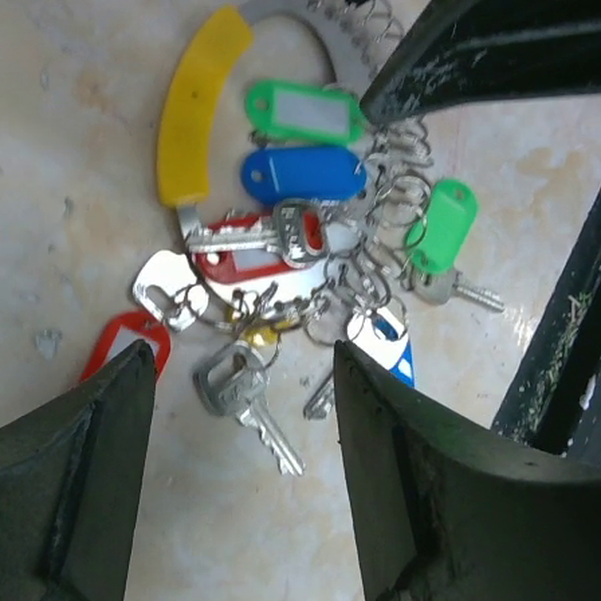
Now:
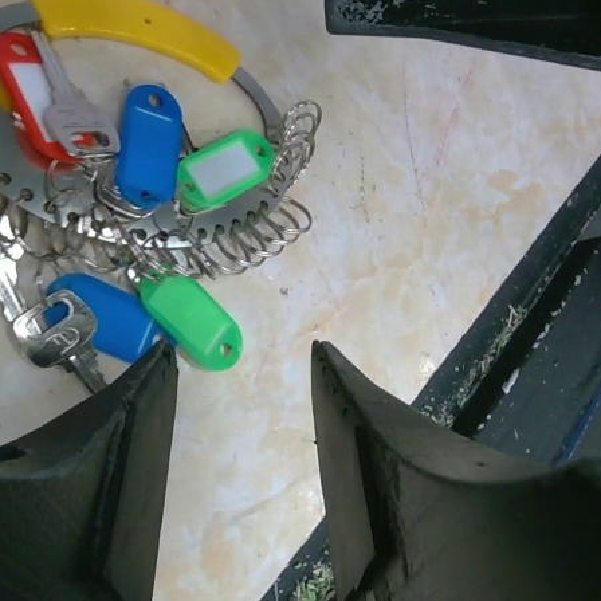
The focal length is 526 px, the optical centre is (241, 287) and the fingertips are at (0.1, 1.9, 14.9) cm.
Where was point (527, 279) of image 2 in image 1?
[585, 259]
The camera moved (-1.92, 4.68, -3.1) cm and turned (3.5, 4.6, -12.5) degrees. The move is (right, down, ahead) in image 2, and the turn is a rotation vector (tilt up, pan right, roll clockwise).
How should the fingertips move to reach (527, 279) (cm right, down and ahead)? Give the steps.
Same point in image 1: (585, 259)
Lens distortion: small
Corrected for the turn = (585, 259) rotated by (-3.5, -4.6, 12.5) degrees = (523, 359)
Parallax in y = 359 - 279 = 80 px
Pixels from centre = 359 - 287 = 72 px
Depth = (focal length * move down - pixels from centre * move ahead) / parallax = (526 * 4.68 - 72 * (-3.1)) / 80 = (2461.68 - (-223.2)) / 80 = 2684.88 / 80 = 33.6 cm
Right of the camera ~ 18.5 cm
Down from the camera ~ -0.5 cm
From the fingertips = (right, down, depth) - fingertips = (18.5, -0.5, 33.6) - (0.1, 1.9, 14.9) = (18.4, -2.4, 18.7) cm
Between the fingers? no
